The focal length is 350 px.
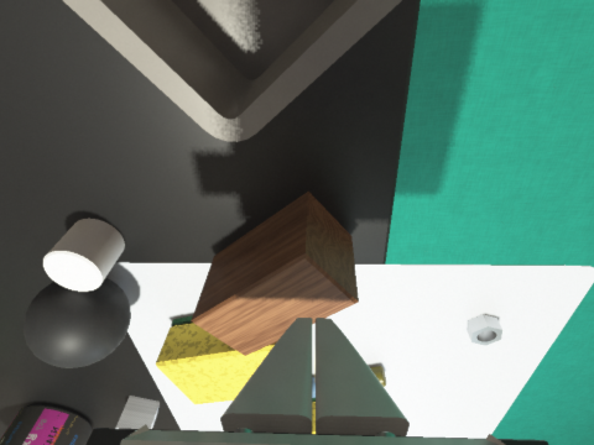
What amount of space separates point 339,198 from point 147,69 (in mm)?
113

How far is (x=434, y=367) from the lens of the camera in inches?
11.15

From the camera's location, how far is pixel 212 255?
222 millimetres

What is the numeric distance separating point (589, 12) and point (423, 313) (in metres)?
0.83

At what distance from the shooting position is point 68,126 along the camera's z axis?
17.4cm

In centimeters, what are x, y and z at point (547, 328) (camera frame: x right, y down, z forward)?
(17.6, 7.4, 24.6)

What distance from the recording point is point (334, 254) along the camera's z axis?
17.2 centimetres

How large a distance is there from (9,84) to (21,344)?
0.23m

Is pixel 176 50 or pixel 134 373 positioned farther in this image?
pixel 134 373

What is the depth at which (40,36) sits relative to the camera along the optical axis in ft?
0.49

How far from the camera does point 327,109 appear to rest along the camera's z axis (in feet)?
0.53

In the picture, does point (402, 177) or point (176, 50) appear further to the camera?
point (402, 177)

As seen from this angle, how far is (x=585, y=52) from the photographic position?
743 mm

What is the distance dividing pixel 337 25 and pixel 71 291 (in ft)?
0.65

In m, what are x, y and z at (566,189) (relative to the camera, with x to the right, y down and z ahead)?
(0.722, -0.088, 0.942)

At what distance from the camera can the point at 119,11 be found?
10.2 cm

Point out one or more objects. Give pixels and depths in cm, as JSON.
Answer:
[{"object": "cylinder", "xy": [84, 255], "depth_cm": 18.8}, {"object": "nut", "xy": [484, 324], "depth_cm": 23.5}, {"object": "block", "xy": [279, 277], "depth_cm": 15.6}, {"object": "ball", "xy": [77, 324], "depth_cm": 19.6}, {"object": "sponge", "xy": [204, 364], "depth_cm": 22.8}]
